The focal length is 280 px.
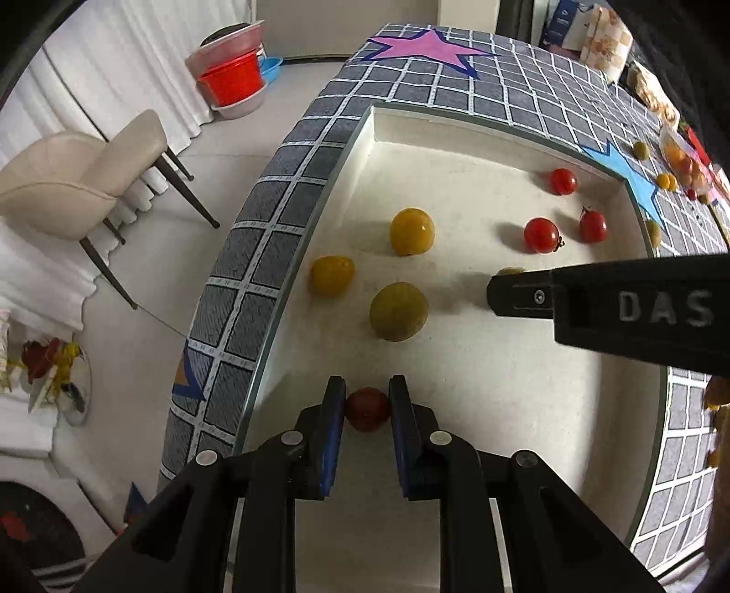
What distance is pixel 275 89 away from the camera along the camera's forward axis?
118.2 centimetres

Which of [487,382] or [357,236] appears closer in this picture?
[487,382]

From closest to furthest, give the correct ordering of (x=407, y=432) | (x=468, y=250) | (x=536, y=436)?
(x=407, y=432), (x=536, y=436), (x=468, y=250)

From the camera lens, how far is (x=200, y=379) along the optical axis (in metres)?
0.14

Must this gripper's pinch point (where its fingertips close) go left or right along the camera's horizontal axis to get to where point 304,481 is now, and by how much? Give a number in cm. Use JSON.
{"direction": "left", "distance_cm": 1.7}

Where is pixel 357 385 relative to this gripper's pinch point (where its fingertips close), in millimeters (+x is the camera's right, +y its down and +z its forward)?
(-5, 0, -1)

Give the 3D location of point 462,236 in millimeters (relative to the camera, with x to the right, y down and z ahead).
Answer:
(55, -44, 153)

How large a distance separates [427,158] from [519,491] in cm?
20.0

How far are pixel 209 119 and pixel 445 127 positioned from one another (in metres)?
1.61

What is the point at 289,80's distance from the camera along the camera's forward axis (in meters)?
1.21

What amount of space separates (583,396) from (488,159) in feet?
0.57

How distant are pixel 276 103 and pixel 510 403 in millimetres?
1600

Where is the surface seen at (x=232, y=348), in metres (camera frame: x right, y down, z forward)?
(-0.075, 0.021, 0.143)

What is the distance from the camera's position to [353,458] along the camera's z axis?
0.12m

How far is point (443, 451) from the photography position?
0.233 feet

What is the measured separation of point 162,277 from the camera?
0.82 m

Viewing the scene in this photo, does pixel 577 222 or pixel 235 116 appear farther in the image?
pixel 235 116

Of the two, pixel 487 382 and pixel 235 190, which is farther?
pixel 235 190

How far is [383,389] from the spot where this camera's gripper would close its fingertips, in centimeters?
0.8

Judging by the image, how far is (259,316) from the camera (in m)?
0.15

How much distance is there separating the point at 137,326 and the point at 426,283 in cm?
107.1

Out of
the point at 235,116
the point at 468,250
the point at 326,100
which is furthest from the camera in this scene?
the point at 235,116

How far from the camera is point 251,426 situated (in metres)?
0.12

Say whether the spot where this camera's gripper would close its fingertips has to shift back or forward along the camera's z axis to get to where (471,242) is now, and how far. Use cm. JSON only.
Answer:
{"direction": "forward", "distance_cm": 2.1}

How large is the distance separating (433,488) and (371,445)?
0.06m

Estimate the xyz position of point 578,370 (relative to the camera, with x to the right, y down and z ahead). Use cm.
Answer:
(11.7, 3.3, 12.2)

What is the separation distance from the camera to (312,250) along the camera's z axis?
0.14 m
